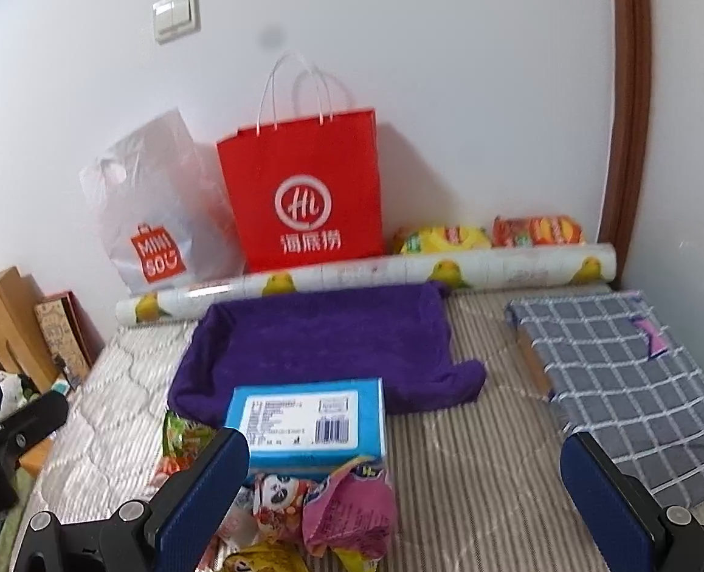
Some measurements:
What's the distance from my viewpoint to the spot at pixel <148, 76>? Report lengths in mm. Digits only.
535
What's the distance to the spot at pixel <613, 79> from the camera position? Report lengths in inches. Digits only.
19.7
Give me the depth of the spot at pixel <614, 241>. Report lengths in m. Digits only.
0.626
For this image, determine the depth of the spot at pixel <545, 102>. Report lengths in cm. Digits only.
54.7
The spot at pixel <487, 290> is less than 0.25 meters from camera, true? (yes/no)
no
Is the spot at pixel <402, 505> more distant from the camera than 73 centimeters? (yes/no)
no
